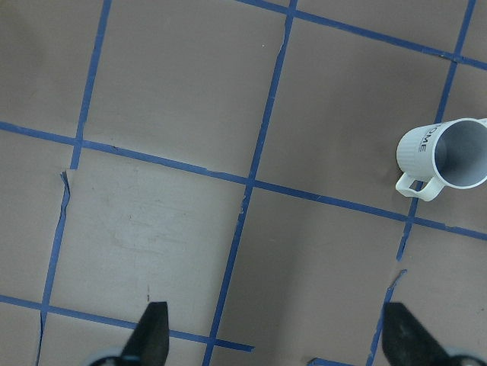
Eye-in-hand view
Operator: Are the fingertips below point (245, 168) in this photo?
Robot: yes
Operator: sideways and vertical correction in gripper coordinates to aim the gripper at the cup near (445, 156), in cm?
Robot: 27.3cm right, 6.0cm up
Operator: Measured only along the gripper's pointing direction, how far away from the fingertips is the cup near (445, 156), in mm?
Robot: 349mm
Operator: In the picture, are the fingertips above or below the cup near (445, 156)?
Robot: below
